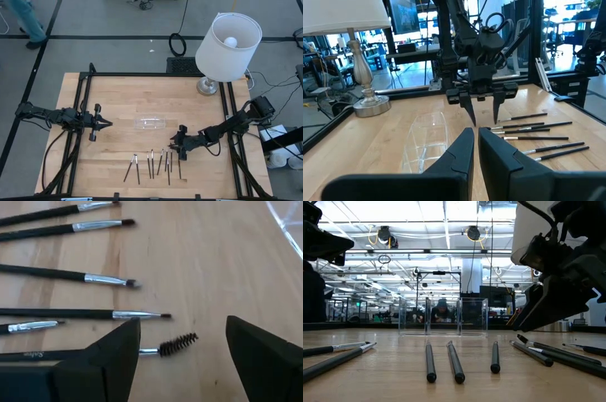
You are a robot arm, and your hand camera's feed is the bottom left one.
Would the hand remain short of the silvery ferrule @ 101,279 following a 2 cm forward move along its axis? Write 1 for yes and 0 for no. 1
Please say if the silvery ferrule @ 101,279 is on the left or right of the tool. Left.
